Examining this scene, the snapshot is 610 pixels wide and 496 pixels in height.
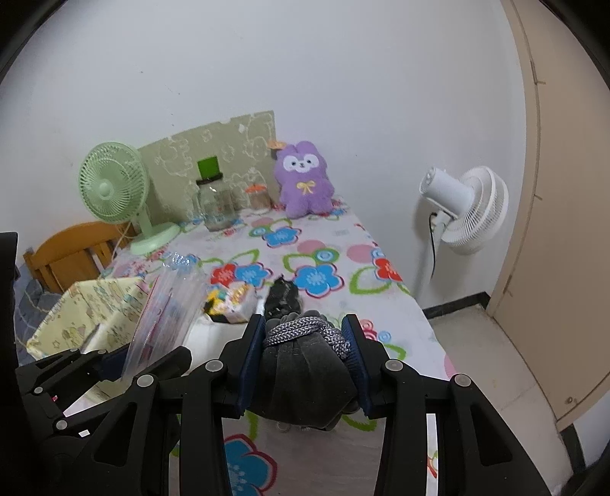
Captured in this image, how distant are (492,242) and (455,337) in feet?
1.673

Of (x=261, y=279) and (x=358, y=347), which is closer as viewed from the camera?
(x=358, y=347)

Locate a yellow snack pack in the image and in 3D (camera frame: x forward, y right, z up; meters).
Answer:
(228, 301), at (0.288, -0.096, -0.051)

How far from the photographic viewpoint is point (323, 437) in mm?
163

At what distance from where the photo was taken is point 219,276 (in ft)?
1.295

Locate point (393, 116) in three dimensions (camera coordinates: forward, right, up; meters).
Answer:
(0.576, 0.273, 0.439)

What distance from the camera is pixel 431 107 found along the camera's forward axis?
554 mm

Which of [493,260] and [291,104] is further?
[493,260]

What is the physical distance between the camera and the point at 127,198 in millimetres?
423

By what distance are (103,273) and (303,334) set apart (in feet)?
2.190

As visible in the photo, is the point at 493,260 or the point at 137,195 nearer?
the point at 137,195

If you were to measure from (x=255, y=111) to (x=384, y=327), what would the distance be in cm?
61.5

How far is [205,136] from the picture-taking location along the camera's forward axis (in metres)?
0.563

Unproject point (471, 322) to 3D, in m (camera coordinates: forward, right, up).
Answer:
(1.008, 0.919, -0.334)

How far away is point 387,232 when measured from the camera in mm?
785

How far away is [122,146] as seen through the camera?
36.3 centimetres

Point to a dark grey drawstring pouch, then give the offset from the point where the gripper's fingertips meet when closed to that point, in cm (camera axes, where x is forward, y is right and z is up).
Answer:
(305,377), offset (-4.3, 0.0, -1.0)

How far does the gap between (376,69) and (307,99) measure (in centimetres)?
23.8

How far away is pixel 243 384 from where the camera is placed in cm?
7.0
